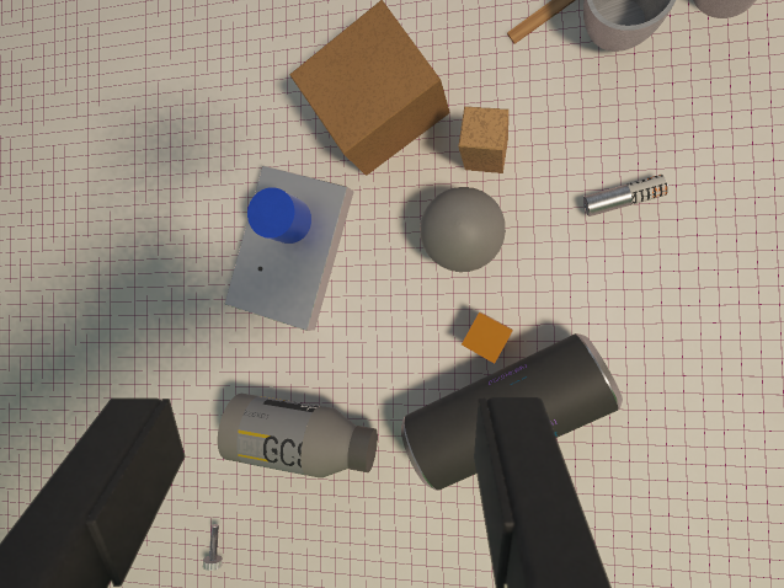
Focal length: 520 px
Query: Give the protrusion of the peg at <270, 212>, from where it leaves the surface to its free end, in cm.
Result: 3.2 centimeters.
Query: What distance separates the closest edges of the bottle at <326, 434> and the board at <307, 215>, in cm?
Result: 5.2 centimeters.
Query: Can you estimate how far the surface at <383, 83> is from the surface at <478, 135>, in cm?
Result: 7.1 centimeters.
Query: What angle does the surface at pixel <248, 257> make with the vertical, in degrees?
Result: 90 deg.
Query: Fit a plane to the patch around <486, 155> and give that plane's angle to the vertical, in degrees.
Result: 0 deg.
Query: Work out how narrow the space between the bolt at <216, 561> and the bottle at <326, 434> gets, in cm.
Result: 6.3 centimeters.
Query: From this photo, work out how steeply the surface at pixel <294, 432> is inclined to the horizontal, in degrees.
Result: 24 deg.
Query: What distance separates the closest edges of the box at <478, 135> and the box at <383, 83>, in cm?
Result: 2.3 centimeters.
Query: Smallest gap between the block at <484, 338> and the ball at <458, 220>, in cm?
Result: 2.8 centimeters.
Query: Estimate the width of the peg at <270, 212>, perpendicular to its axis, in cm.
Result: 3.5 centimeters.
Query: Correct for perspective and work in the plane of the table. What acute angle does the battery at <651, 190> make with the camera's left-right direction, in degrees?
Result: 15 deg.
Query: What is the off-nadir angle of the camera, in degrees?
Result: 12 deg.
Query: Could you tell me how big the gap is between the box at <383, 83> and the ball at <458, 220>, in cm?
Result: 5.2 centimeters.
